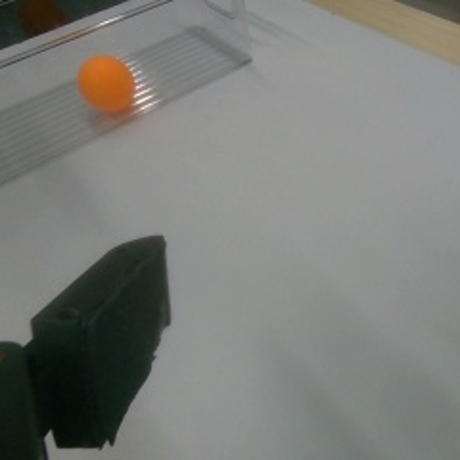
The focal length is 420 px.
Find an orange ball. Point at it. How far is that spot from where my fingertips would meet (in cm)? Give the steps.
Where the fingertips would meet: pixel (319, 254), depth ~ 11.2 cm
Orange ball: pixel (106, 75), depth ~ 29.5 cm
Forward = object depth - fingertip depth = 29.5 - 11.2 = 18.3 cm
Right of the fingertips ~ -13.7 cm
Down from the fingertips ~ -11.6 cm
Straight-line distance = sqrt(forward**2 + right**2 + down**2) = sqrt(18.3**2 + (-13.7)**2 + (-11.6)**2) = 25.6 cm
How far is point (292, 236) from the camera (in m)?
0.244
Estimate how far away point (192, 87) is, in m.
0.339
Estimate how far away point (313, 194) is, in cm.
26.3
